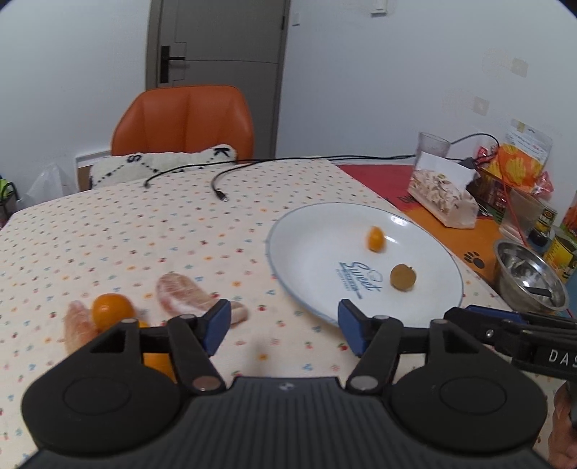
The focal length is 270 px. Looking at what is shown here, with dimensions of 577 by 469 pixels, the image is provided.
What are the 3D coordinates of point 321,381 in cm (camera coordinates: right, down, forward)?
(0.9, 3.5, 6.0)

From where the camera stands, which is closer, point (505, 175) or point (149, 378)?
point (149, 378)

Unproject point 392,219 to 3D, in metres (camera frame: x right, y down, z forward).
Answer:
(0.135, -0.029, 0.325)

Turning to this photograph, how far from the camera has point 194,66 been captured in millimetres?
1269

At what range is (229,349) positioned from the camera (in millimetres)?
195

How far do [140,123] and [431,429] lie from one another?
3.071 feet

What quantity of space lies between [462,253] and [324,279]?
248 mm

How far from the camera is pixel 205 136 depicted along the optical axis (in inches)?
30.96

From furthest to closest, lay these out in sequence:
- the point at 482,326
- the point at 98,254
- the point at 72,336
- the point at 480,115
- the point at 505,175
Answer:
the point at 480,115 > the point at 505,175 > the point at 98,254 > the point at 72,336 > the point at 482,326

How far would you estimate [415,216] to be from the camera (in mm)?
431

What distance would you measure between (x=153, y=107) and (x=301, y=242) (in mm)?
758

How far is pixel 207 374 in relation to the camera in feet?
0.208

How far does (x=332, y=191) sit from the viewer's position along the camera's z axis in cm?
46.8

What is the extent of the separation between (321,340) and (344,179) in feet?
1.229

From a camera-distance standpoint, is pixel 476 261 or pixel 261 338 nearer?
pixel 261 338

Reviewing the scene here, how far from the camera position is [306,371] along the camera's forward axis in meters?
0.184

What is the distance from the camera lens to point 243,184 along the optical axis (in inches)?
17.75

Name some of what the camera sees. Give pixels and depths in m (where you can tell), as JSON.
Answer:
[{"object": "smaller orange fruit", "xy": [159, 362]}, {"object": "brownish round fruit", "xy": [403, 277], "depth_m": 0.252}, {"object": "orange kumquat", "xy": [375, 239], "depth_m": 0.304}, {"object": "white plate", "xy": [310, 248], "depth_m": 0.296}, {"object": "steel bowl", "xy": [526, 279]}, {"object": "glass", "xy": [432, 145]}]
